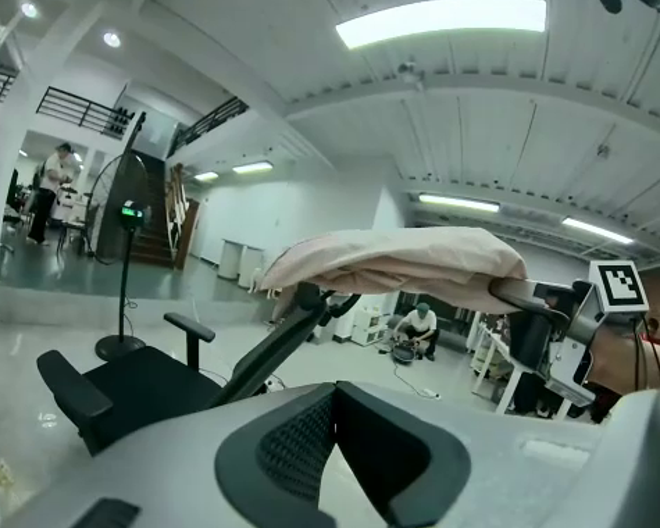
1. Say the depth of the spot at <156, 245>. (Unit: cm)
377 cm.
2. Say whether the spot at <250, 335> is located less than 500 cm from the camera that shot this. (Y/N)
Y.
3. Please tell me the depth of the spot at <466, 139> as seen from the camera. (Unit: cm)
205 cm.
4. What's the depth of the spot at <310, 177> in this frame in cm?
370 cm.
